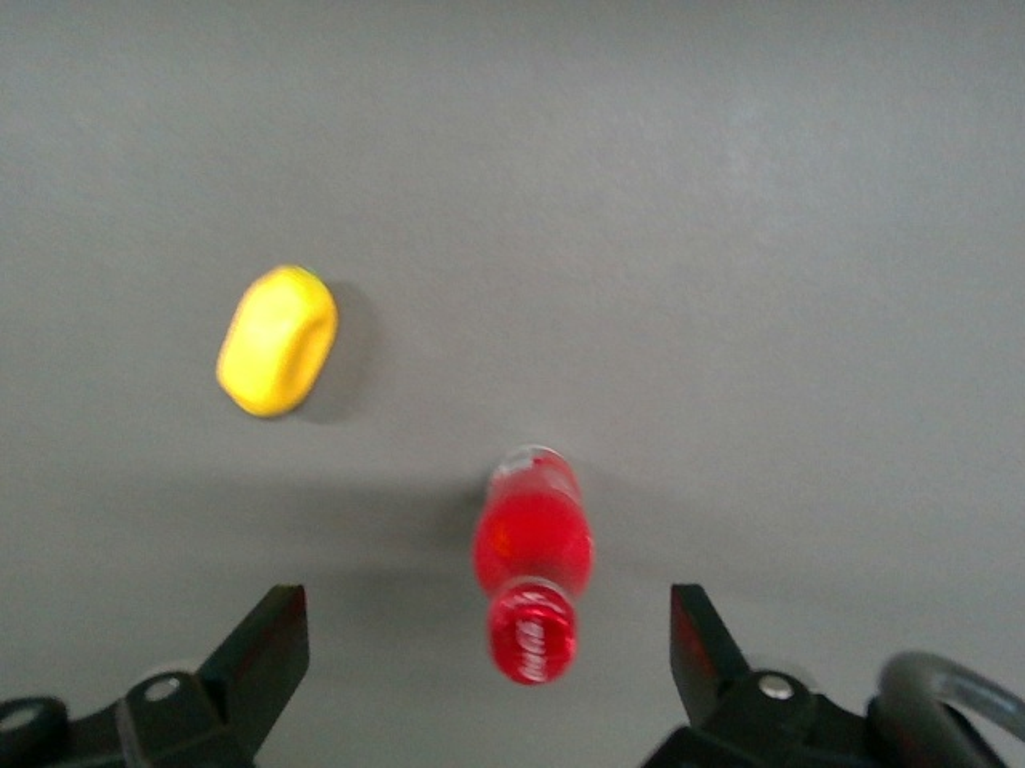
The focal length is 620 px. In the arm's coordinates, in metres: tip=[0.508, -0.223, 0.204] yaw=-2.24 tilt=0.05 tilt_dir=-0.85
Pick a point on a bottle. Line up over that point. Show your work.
Bottle: at (532, 560)
Spot straight below the gripper: (496, 487)
Error right in the image ≈ 0.014 m
Error up in the image ≈ -0.013 m
Image right, in the arm's axes = (cos(yaw), sin(yaw)) = (cos(-2.24), sin(-2.24)) = (-0.620, -0.784)
Image up, in the arm's axes = (-sin(yaw), cos(yaw)) = (0.784, -0.620)
Move = error right × image right + error up × image up = 0.014 × (-0.620, -0.784) + (-0.013) × (0.784, -0.620) = (-0.019, -0.003) m
Goal = tip + move = (0.508, -0.223) + (-0.019, -0.003) = (0.489, -0.226) m
Distance to move = √((-0.019)² + (-0.003)²) = 0.019 m
Lined up to begin with (within 0.02 m)? 0.019 < 0.02, so yes
